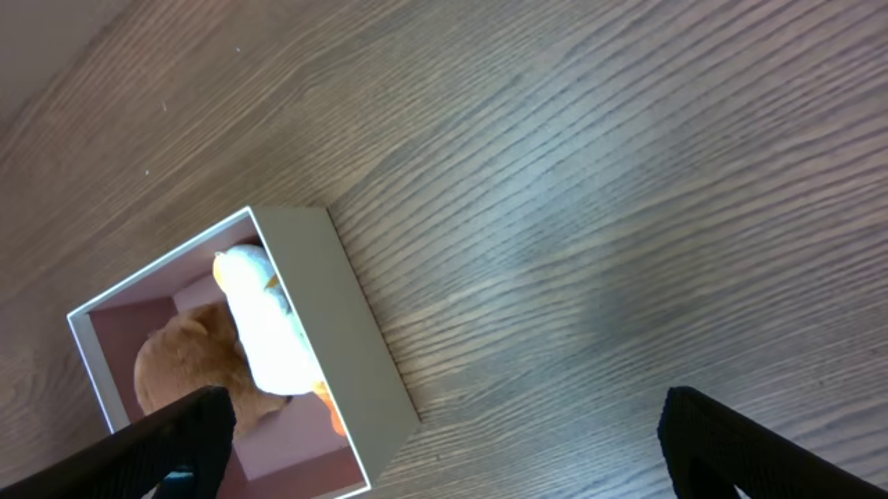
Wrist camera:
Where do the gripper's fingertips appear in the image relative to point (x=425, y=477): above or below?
Above.

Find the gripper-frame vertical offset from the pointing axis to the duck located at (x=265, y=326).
Down: 11.2 centimetres.

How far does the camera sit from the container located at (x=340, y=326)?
31.7 centimetres.

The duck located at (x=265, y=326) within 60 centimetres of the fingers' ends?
Yes.

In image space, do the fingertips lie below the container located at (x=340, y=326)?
Yes.

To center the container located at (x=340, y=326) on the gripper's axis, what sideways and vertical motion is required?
Left: 7.1 centimetres, down: 11.1 centimetres.

